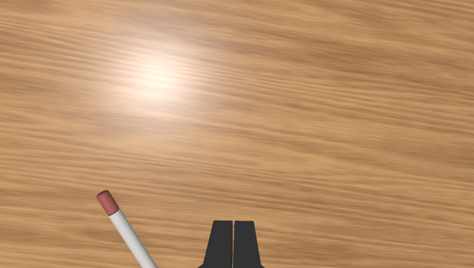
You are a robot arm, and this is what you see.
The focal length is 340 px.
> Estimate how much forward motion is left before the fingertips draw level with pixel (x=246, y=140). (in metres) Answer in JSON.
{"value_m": 0.072}
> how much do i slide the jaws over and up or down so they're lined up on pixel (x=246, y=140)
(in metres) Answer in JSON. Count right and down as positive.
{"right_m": 0.006, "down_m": -0.008}
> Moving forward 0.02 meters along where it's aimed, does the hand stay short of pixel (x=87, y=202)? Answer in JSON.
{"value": true}
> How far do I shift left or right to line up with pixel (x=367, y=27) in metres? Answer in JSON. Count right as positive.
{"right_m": 0.077}
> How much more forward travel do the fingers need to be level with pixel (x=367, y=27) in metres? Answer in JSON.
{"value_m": 0.098}
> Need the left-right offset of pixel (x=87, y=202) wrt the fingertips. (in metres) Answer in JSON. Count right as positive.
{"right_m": -0.090}
